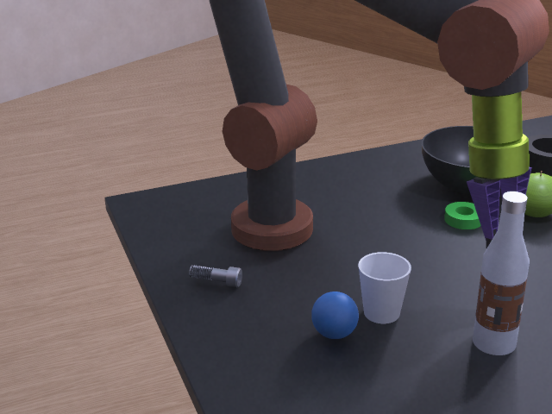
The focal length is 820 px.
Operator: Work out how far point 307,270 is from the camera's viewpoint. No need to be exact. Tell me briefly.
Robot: About 133 centimetres from the camera.
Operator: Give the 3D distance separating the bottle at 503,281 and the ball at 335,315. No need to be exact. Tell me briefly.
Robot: That's roughly 23 centimetres.
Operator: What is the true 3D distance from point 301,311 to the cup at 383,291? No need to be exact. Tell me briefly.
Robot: Looks like 14 centimetres.
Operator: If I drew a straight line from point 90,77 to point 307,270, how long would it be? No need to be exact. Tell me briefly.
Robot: My estimate is 373 centimetres.
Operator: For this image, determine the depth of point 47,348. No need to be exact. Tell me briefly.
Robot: Approximately 256 centimetres.
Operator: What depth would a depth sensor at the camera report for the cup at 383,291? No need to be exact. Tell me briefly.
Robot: Roughly 116 centimetres.
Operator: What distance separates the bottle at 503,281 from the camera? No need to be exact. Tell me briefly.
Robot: Estimated at 107 centimetres.
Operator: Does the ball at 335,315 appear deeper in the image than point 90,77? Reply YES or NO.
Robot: NO
